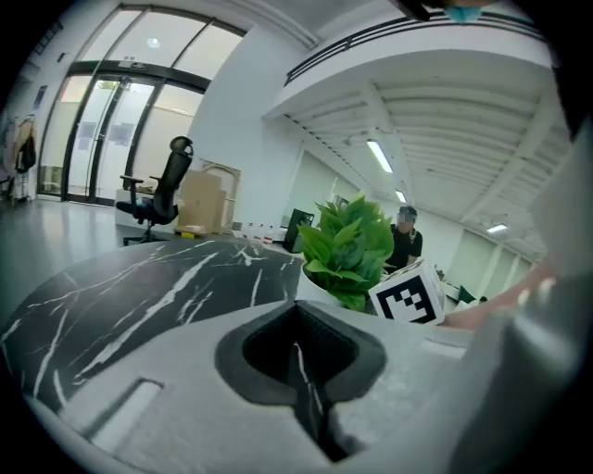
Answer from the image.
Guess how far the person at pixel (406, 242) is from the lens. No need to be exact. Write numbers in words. One hundred twenty-seven centimetres
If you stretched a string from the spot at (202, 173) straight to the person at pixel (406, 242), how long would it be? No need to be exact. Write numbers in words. Three hundred eight centimetres
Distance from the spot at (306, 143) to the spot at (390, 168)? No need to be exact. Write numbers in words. Two hundred six centimetres
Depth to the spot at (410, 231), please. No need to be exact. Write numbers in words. One hundred twenty-five centimetres
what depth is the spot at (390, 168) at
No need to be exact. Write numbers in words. Two hundred forty-eight centimetres
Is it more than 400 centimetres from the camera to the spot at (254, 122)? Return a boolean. False
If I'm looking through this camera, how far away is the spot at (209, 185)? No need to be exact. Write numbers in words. Two hundred thirteen centimetres
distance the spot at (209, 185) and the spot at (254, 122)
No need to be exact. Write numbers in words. One hundred fifty-one centimetres
